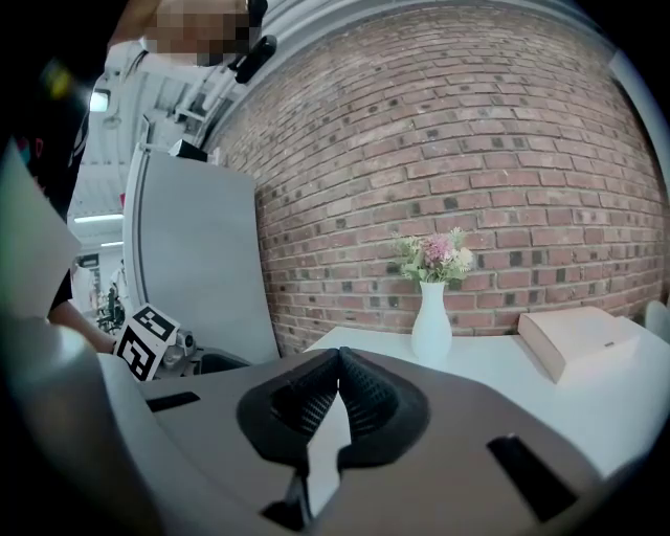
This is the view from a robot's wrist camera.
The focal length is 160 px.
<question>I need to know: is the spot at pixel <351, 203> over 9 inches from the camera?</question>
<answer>Yes</answer>
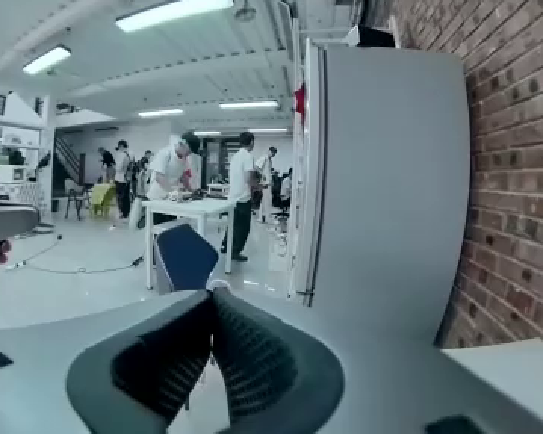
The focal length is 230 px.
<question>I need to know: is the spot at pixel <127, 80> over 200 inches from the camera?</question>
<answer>No</answer>
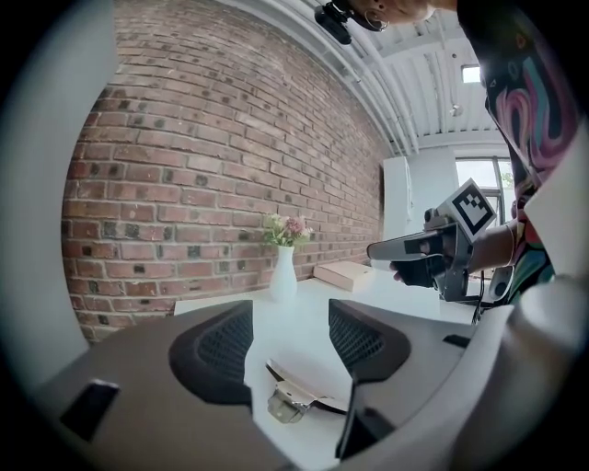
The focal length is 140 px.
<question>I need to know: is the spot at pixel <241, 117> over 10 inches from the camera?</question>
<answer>Yes</answer>
